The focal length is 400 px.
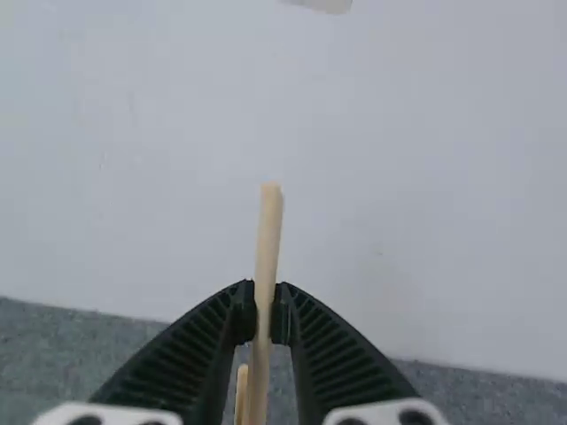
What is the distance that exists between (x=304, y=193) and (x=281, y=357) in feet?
0.56

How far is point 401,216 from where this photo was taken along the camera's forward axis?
36.2 cm

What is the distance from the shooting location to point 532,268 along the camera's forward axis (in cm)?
37.8

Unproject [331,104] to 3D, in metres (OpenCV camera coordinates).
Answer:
(0.031, -0.087, 0.317)

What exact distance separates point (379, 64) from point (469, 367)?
1.093 feet

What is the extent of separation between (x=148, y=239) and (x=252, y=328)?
0.30 meters

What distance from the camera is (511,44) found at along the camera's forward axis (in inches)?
11.33

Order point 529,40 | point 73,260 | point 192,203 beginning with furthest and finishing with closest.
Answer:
1. point 73,260
2. point 192,203
3. point 529,40

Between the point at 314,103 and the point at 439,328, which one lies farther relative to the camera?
the point at 439,328

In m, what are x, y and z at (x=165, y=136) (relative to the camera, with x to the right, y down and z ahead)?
(-0.108, -0.065, 0.340)

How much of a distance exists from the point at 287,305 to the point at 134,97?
0.27m

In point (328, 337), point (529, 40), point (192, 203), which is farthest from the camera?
point (192, 203)

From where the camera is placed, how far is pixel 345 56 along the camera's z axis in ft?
0.98

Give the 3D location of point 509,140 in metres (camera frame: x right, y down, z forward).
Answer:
(0.174, -0.058, 0.322)

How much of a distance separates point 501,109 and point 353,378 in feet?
0.96

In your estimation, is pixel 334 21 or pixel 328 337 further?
pixel 334 21

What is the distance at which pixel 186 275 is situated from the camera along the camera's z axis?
413 millimetres

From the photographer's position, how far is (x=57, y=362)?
0.37 meters

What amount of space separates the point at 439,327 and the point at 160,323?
0.964 ft

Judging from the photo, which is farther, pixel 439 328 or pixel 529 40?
pixel 439 328

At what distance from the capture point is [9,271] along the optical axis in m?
0.43

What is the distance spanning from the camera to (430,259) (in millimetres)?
382

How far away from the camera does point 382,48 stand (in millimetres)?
296
